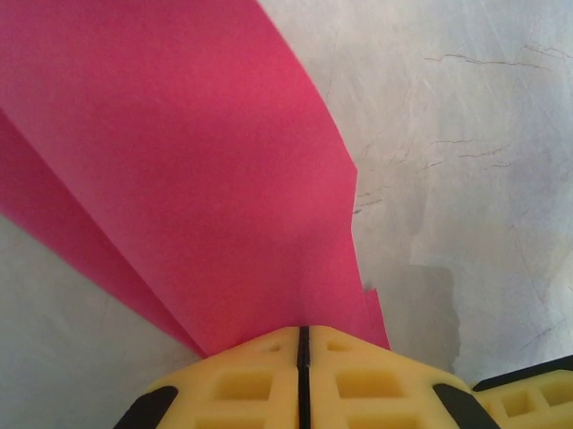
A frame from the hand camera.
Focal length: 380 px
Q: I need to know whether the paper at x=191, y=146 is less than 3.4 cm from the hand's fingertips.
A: No.
